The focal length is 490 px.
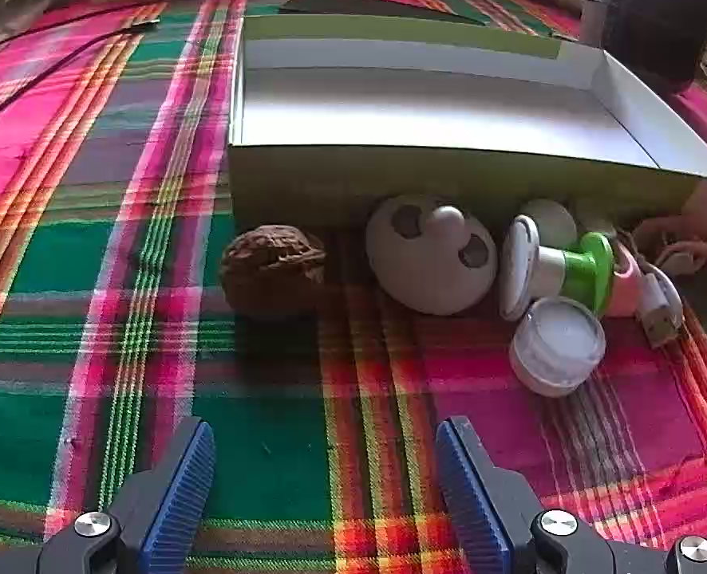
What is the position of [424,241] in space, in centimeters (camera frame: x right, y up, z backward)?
(2.2, 1.4, -15.3)

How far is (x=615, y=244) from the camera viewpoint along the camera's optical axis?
0.165m

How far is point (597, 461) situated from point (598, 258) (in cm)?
6.3

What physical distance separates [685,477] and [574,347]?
0.062 metres

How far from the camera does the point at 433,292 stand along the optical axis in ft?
0.501

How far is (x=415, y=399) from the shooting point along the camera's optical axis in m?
0.137

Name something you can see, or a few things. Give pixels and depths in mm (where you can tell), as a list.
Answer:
- large brown nut (272, 267): 134 mm
- white spotted ball (431, 254): 152 mm
- green-and-white spool (559, 263): 145 mm
- small white jar (555, 347): 132 mm
- white USB cable (662, 306)
- open green-and-white box (403, 175): 165 mm

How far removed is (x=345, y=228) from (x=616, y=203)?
11.7cm

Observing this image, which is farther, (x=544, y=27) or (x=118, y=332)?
(x=544, y=27)

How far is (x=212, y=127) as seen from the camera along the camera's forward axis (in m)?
0.223

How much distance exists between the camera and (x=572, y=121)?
0.265 m

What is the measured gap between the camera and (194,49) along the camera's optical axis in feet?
0.958

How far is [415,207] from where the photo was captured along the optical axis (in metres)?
0.160

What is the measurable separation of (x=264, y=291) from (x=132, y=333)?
0.046 m

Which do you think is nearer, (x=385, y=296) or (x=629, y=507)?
(x=629, y=507)

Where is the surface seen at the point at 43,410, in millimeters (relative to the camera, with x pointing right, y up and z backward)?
(-90, -36, -120)

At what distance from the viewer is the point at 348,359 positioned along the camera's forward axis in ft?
0.473

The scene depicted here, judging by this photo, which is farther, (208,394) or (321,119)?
(321,119)
